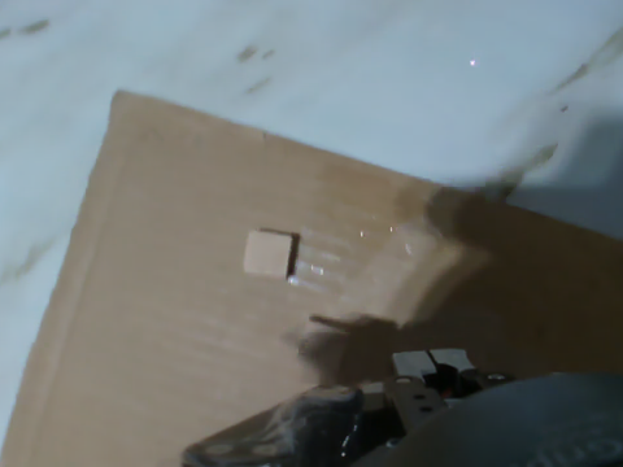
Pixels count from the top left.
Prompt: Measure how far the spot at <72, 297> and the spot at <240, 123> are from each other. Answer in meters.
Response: 0.118 m

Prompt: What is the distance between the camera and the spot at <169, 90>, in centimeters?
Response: 29.7 cm

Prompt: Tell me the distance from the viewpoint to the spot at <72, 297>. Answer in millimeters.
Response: 289 mm

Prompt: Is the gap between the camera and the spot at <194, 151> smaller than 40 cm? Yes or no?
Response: yes

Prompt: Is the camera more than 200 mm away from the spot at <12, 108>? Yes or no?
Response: yes

